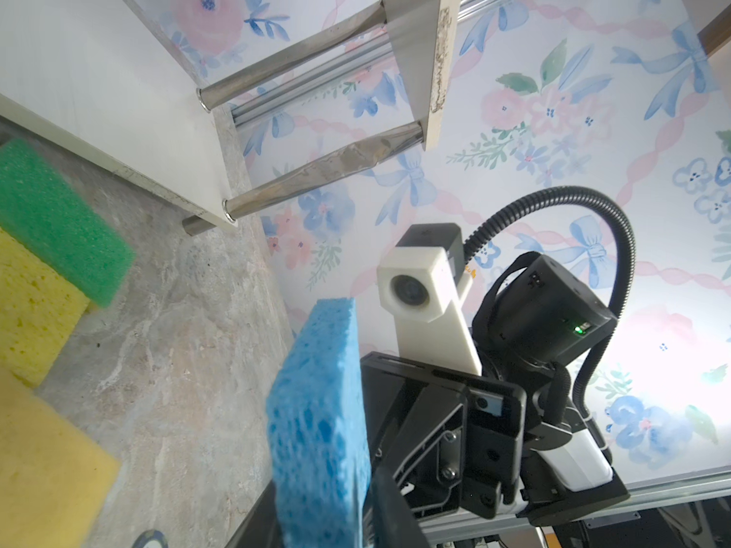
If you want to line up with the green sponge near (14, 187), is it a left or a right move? Left.
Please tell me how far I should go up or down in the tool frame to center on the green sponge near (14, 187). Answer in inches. 2.0 in up.
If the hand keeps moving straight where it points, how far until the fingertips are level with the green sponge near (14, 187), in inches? 7.2 in.
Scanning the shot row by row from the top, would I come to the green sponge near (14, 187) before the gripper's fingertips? Yes.
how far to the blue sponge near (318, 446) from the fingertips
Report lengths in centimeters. 3.9 cm.
